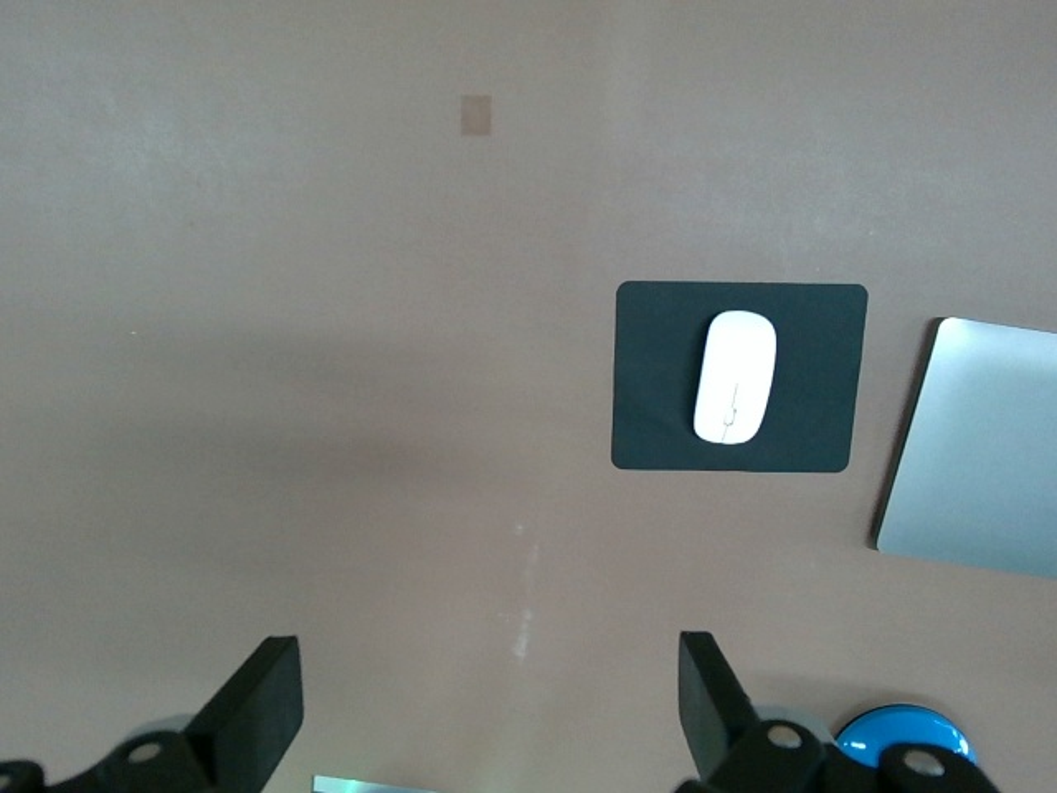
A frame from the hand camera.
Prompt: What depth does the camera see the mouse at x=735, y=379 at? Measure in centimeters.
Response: 53.6 cm

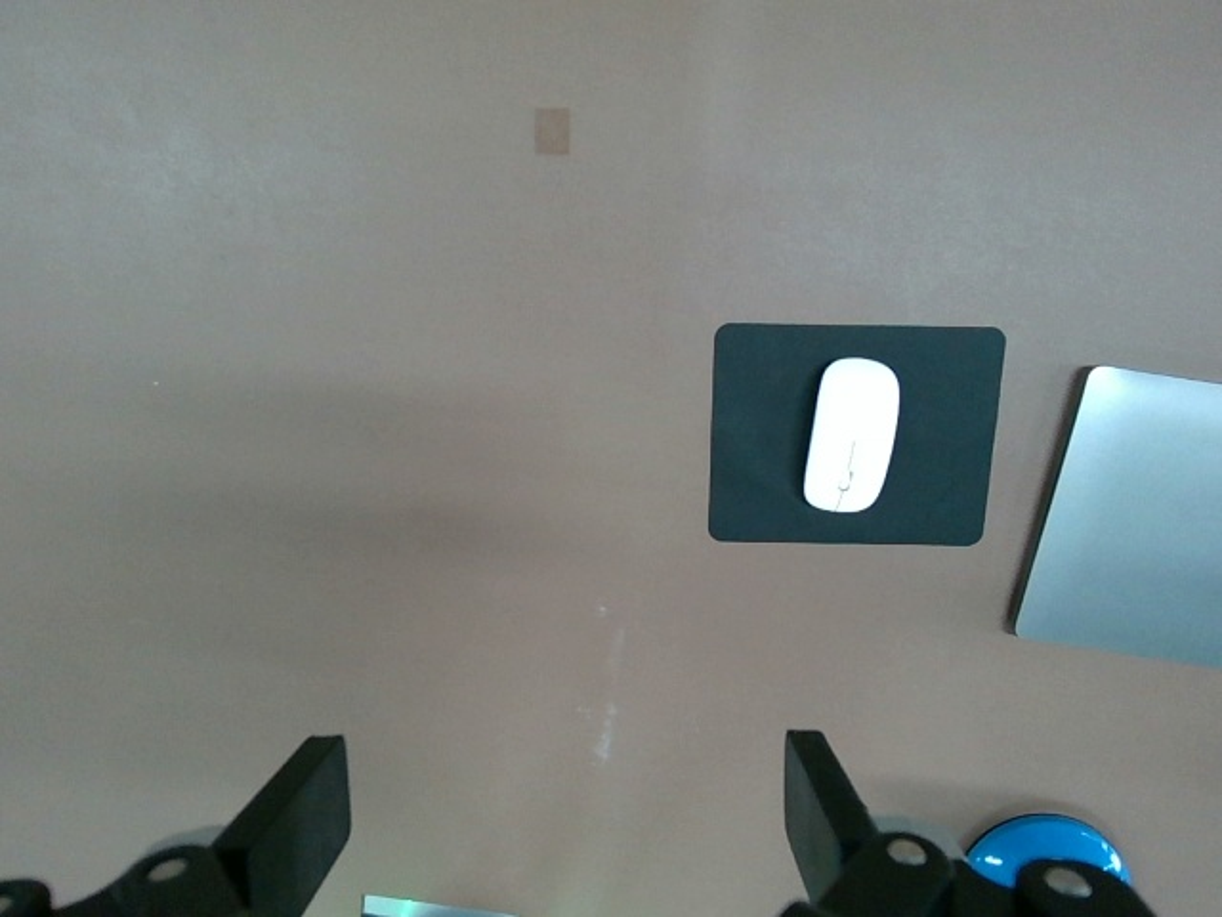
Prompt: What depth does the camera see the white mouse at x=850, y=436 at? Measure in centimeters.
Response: 53.5 cm

